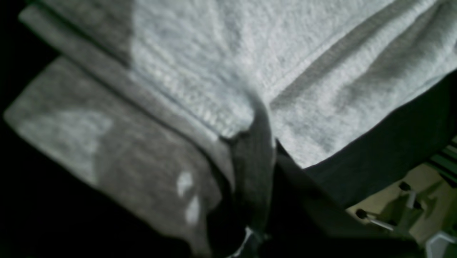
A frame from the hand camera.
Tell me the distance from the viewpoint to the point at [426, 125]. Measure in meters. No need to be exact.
0.19 meters

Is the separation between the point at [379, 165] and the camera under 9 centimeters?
No

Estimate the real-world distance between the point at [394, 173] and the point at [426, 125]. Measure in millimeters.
57 millimeters

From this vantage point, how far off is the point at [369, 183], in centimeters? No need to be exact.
21 centimeters

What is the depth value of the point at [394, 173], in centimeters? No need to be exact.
21 centimeters

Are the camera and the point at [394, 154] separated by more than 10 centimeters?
Yes

